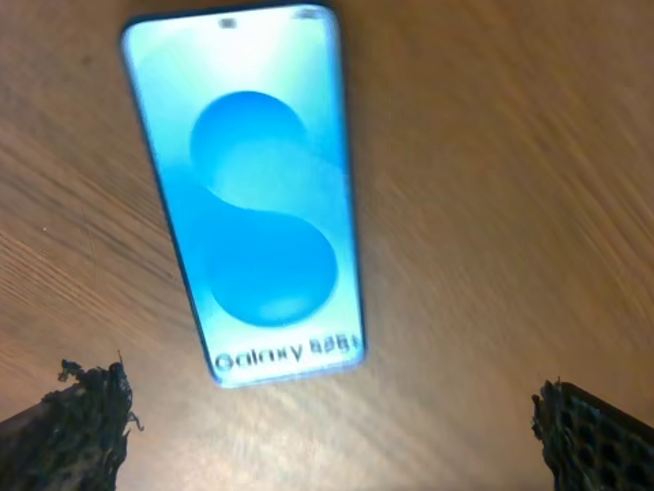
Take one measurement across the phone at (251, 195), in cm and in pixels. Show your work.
True span ≈ 7.3 cm
Edges: (164, 204), (351, 185)
Span in pixels = √((351 − 164)² + (204 − 185)²) = 188 px
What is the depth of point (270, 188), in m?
0.17
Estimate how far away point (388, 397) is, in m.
0.24
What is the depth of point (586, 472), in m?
0.09
